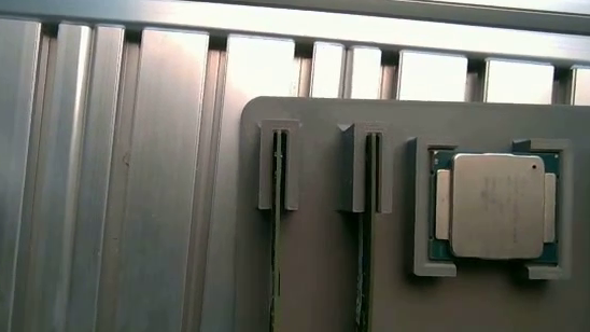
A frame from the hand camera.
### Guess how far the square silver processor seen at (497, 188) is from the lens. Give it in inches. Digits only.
6.8

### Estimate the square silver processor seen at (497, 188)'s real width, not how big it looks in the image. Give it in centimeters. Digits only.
3.7

